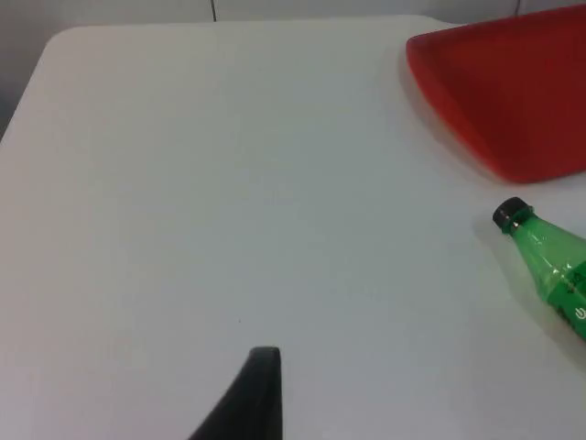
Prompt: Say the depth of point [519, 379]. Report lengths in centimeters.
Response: Roughly 41.9 cm.

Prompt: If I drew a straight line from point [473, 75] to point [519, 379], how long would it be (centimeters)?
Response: Around 37.3 cm, point to point.

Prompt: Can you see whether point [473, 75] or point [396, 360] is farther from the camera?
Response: The farther one is point [473, 75].

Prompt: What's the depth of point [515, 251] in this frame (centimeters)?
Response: It's roughly 49.4 cm from the lens.

